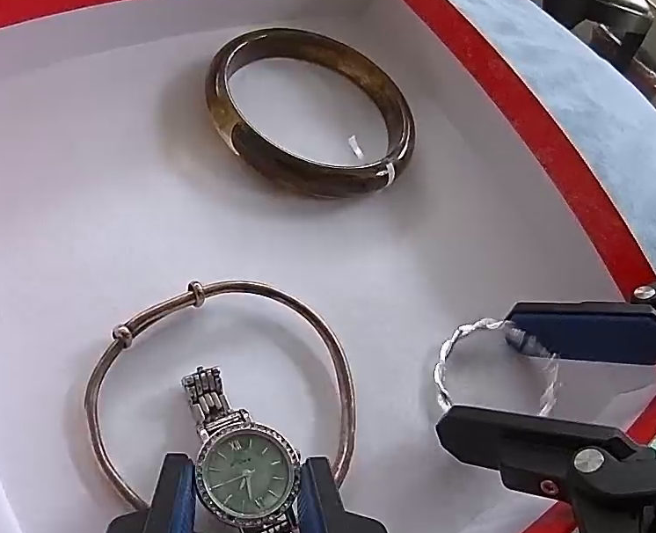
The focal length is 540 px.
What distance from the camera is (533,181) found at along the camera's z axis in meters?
0.195

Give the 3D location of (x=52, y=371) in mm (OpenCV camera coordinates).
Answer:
(-65, 24, 116)

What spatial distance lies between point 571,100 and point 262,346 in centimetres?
22.8

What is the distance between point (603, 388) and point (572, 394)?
1.6cm

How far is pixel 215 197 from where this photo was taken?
15.8cm

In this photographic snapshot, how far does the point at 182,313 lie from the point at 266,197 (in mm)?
48

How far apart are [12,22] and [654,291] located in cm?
21.4

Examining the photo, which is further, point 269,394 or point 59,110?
point 59,110

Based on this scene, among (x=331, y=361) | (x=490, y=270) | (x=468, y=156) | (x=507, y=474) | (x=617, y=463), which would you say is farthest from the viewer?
(x=468, y=156)

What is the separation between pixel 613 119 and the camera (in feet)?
0.913

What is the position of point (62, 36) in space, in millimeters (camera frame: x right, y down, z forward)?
(-85, -81, 156)

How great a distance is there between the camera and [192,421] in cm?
12.1

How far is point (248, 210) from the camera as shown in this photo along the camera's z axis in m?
0.159

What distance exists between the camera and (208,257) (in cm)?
14.7

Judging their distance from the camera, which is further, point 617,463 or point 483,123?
point 483,123

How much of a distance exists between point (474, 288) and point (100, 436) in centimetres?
12.0

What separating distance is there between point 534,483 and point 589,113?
223 millimetres

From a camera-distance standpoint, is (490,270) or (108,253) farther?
(490,270)

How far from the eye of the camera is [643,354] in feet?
0.465

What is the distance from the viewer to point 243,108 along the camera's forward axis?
0.594 feet

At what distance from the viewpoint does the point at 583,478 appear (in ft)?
0.331

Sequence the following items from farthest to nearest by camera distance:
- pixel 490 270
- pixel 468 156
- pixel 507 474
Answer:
pixel 468 156 → pixel 490 270 → pixel 507 474

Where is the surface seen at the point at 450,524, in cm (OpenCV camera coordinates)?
(3.4, 6.6, 12.9)
